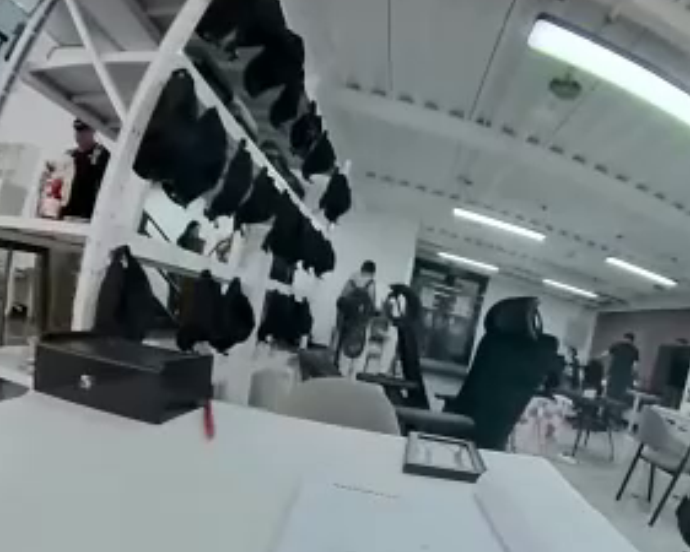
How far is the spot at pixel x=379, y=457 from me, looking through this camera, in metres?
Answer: 0.460 metres
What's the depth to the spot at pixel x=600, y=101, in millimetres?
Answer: 2235 millimetres
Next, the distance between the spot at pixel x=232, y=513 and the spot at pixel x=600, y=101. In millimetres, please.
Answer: 3047 millimetres
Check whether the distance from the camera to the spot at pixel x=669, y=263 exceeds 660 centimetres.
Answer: no
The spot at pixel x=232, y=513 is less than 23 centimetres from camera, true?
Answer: no
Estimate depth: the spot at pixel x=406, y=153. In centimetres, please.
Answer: 426.7 centimetres
